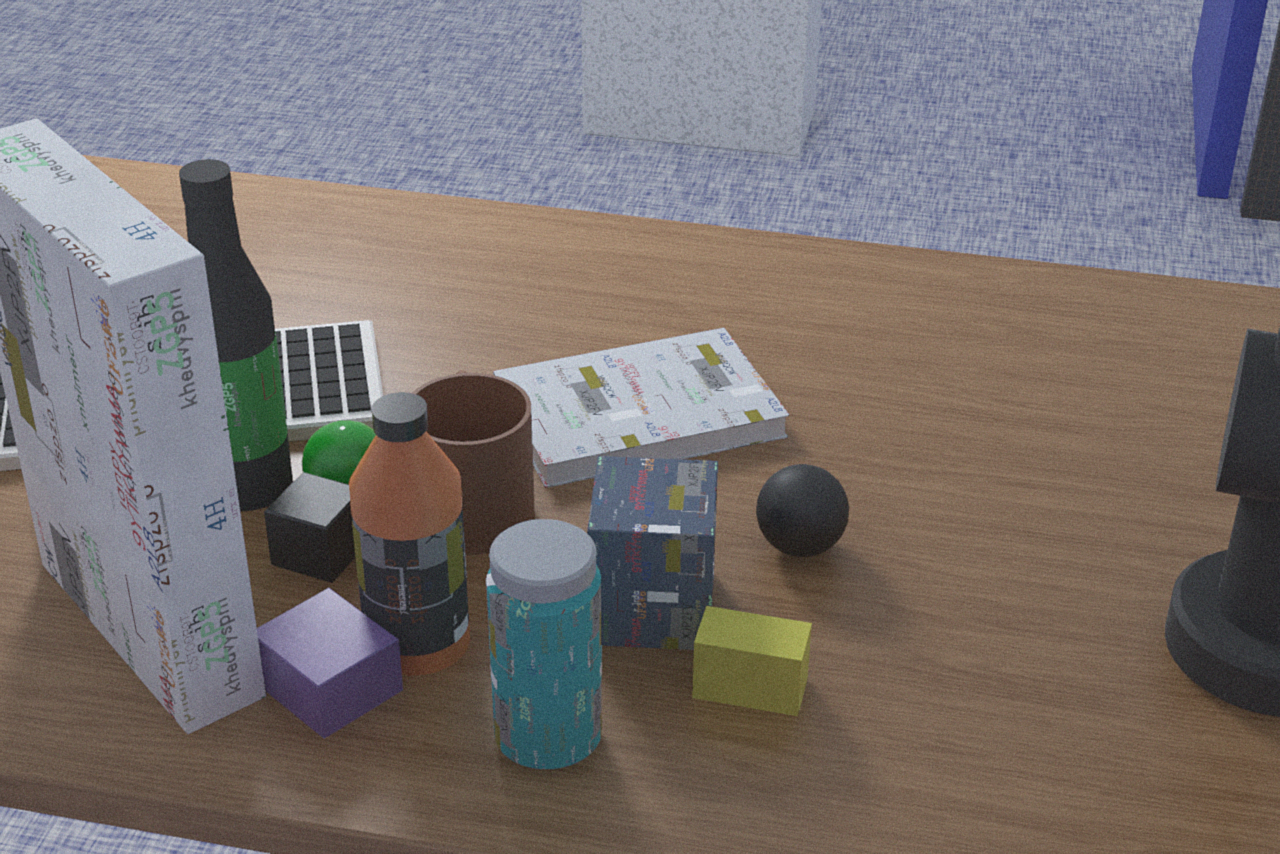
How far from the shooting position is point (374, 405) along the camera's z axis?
1.046 m

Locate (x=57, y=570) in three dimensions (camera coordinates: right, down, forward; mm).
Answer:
(-356, 88, 1171)

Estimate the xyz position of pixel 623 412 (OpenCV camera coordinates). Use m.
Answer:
(-0.011, -0.010, 1.305)

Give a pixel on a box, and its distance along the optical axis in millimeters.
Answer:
(328, 662), 1064 millimeters

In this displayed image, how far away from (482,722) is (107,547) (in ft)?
0.757

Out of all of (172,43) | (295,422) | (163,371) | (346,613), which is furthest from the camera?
(172,43)

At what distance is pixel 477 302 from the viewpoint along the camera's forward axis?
1460 mm

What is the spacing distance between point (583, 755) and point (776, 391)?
1.295ft

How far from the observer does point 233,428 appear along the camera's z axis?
3.954 ft

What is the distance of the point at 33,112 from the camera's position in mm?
3768

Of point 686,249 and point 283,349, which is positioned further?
point 686,249

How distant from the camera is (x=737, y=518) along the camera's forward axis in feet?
4.069

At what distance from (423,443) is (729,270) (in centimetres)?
50.6

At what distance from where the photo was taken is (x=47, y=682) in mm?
1108

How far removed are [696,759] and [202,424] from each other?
0.325 meters

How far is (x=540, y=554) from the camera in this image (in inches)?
39.07

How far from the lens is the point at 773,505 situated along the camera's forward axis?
1178 millimetres

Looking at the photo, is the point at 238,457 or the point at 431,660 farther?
the point at 238,457

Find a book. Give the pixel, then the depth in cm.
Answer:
[645, 404], 131.4 cm
